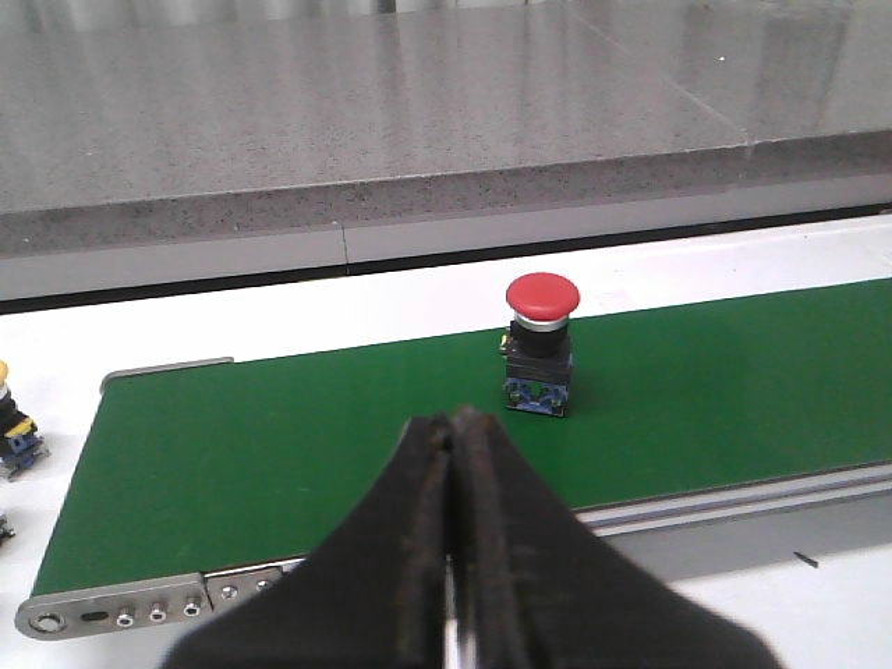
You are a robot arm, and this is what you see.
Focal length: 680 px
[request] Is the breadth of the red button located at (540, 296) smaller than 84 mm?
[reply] yes
